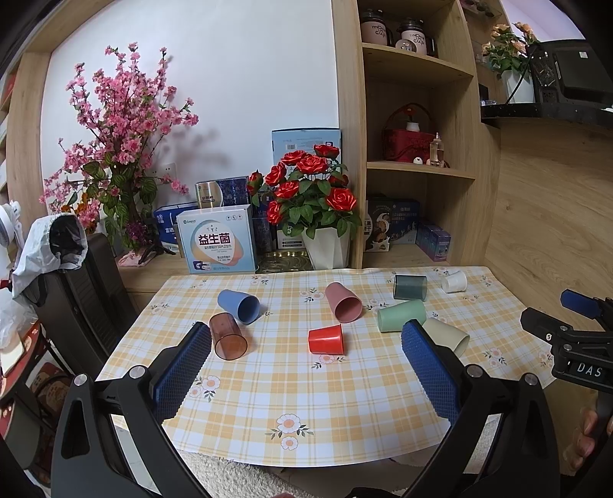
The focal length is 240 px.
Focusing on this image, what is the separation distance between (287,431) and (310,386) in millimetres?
105

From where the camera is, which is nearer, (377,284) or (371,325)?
(371,325)

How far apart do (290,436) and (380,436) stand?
14.6cm

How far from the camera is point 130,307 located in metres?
0.767

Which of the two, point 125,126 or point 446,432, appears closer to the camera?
point 446,432

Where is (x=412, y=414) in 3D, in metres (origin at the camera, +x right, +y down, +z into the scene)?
(0.186, 0.279, 0.310)

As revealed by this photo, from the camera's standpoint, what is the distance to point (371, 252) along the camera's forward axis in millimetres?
965

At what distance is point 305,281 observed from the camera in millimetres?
734

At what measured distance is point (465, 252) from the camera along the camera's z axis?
746 mm

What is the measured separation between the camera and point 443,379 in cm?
6.9

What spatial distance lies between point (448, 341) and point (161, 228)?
1189 mm

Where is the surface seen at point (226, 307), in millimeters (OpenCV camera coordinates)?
(-196, 132, 556)

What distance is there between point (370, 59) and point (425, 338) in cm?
83.7

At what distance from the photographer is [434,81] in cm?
65.0

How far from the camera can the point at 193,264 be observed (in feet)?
2.777

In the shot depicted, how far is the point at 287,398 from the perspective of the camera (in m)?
0.368

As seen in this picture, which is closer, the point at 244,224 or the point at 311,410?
the point at 311,410

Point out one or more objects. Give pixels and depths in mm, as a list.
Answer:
- red cup (326, 338): 442 mm
